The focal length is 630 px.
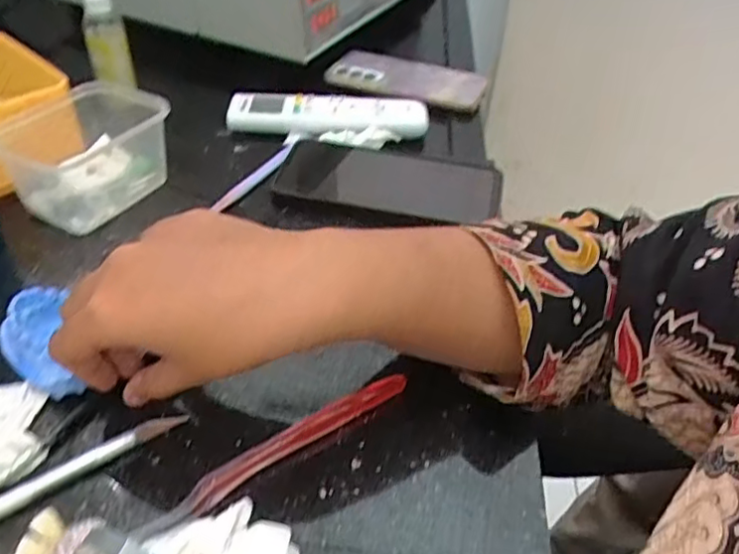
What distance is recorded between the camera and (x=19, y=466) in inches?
11.27

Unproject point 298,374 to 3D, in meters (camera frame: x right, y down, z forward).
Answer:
(-0.038, 0.052, 0.333)

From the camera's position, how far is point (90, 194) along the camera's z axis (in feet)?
1.41

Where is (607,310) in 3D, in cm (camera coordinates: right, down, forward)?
(11.9, 1.7, 31.5)

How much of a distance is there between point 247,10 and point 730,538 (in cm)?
59.3

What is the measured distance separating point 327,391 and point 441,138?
1.046ft

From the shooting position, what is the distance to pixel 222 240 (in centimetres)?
27.0

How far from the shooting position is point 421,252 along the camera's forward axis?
0.28 meters

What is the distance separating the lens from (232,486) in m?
0.28

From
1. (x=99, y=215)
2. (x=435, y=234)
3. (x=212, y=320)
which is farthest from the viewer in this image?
(x=99, y=215)

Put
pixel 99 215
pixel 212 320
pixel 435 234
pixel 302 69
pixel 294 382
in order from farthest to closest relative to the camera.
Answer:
pixel 302 69 > pixel 99 215 > pixel 294 382 > pixel 435 234 > pixel 212 320

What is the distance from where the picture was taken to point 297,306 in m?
0.26

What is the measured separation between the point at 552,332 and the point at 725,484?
10.5 cm

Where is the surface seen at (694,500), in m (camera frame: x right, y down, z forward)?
(0.114, 0.078, 0.219)

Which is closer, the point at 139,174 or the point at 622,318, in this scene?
the point at 622,318

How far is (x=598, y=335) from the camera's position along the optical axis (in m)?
0.32

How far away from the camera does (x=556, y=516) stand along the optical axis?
73.2 centimetres

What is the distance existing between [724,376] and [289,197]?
292mm

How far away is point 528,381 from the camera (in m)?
0.29

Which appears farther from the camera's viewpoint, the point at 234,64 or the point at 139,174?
the point at 234,64

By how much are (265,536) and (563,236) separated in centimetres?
20.4

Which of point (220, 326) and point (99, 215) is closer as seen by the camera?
point (220, 326)

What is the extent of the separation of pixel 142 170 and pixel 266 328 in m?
0.24
